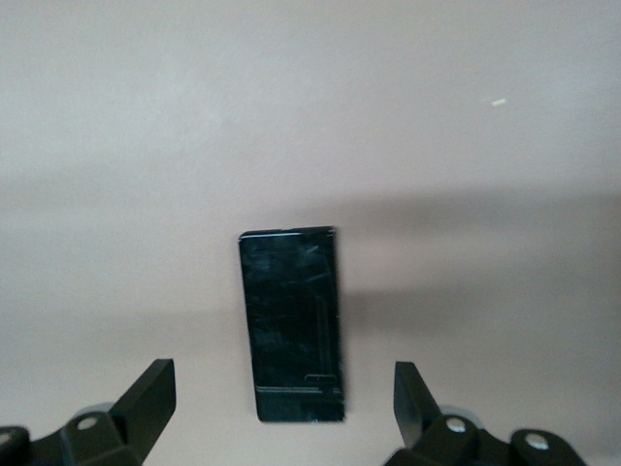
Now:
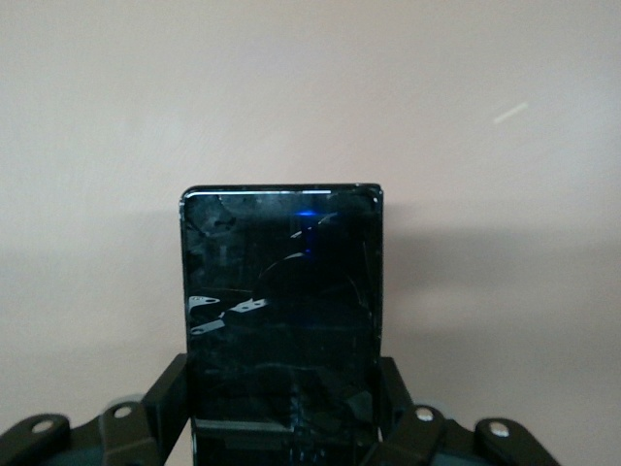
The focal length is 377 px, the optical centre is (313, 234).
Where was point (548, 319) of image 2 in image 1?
[516, 254]
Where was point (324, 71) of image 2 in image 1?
[351, 85]
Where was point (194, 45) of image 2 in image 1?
[260, 72]
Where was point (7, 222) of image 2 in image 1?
[143, 200]
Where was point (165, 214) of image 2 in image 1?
[246, 190]
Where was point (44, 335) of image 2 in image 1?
[171, 273]
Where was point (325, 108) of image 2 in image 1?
[353, 111]
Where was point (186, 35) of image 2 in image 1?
[254, 65]
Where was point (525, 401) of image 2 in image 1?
[499, 312]
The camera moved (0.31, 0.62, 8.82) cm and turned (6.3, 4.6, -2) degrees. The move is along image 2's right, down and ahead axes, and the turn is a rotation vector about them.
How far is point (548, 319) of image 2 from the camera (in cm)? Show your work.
Match in image 1: (516, 254)
Lens distortion: small
Corrected for the turn = (516, 254) rotated by (-6.3, -4.6, 2) degrees = (479, 301)
Parallax in x = 479 - 548 = -69 px
Pixels from centre = 479 - 313 = 166 px
Depth = (focal length · move right - pixels from centre · move ahead) / parallax = (377 · 0.31 - 166 · 8.82) / (-69) = (116.87 - 1464.12) / (-69) = -1347.25 / (-69) = 19.5 cm
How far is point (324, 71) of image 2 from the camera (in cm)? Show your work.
Match in image 1: (351, 85)
Lens distortion: small
Corrected for the turn = (351, 85) rotated by (-6.3, -4.6, 2) degrees = (324, 133)
Parallax in y = 133 - 71 = 62 px
Pixels from centre = 133 - 234 = -101 px
Depth = (focal length · move down - pixels from centre · move ahead) / parallax = (377 · 0.62 - (-101) · 8.82) / 62 = (233.74 - (-890.82)) / 62 = 1124.56 / 62 = 18.1 cm
